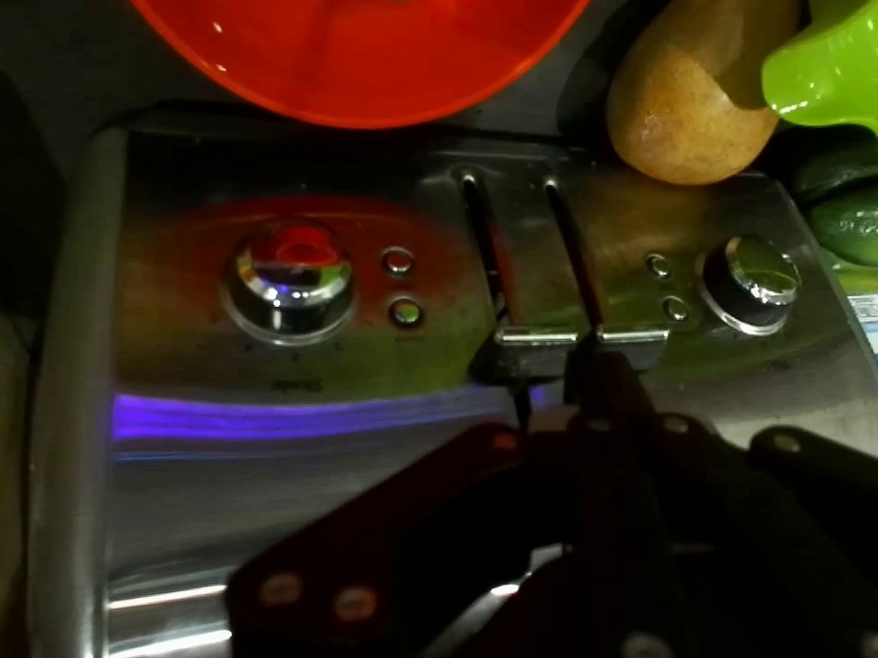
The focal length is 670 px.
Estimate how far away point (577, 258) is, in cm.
23.7
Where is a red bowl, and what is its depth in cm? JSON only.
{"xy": [343, 62], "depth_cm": 21.4}
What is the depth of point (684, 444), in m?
0.121
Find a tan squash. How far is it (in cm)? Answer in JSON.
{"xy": [688, 115], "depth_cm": 23.3}
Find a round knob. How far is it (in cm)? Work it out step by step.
Position in the image: (749, 277)
Opposite edges: (716, 248), (786, 319)
Span in the image = sqrt((786 - 716)**2 + (319 - 248)**2) = 100 px
Real span ~ 3.6 cm
Depth = focal length * real span / span in the image = 670 * 3.6 / 100 = 24.1 cm
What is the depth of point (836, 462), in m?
0.115
